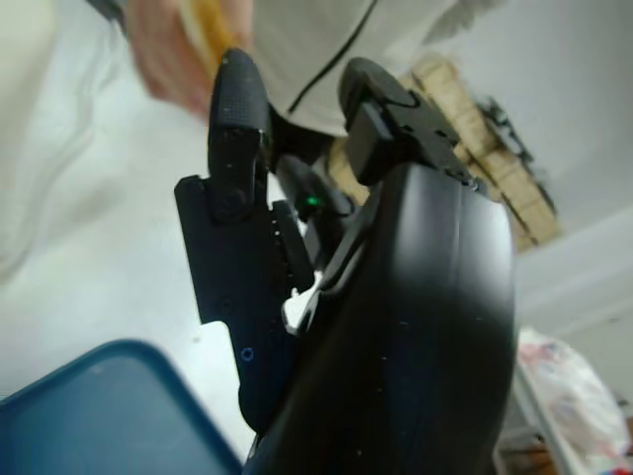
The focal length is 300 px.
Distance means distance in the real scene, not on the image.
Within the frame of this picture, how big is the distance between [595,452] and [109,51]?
188.9 cm

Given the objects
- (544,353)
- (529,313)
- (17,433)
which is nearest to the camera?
(17,433)

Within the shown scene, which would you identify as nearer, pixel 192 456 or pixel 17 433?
pixel 17 433

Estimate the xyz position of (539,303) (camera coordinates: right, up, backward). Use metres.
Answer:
(2.661, -0.811, -3.360)

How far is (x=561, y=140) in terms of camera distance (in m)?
2.912

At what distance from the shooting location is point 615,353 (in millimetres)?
2923

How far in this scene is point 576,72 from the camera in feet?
8.716

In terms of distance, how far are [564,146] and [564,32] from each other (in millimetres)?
1039

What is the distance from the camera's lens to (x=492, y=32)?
2.743 meters

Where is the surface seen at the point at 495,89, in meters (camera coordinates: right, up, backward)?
(1.876, 1.417, -2.931)

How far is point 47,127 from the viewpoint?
253mm

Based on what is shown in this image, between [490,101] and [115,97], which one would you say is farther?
[490,101]

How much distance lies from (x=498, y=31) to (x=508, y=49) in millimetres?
196

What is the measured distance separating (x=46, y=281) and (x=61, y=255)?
2.2 cm

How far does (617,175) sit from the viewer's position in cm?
282.7

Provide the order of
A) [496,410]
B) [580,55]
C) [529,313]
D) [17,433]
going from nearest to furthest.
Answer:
[496,410] → [17,433] → [580,55] → [529,313]

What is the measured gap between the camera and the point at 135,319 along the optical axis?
222mm

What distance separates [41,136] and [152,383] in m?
0.221

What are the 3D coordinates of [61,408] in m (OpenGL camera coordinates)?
(-0.136, -0.098, -0.161)

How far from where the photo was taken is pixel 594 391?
1.211 meters

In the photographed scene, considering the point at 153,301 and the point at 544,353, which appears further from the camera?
the point at 544,353

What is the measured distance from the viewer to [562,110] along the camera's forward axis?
2818 millimetres

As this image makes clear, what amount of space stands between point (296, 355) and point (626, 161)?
4173 millimetres
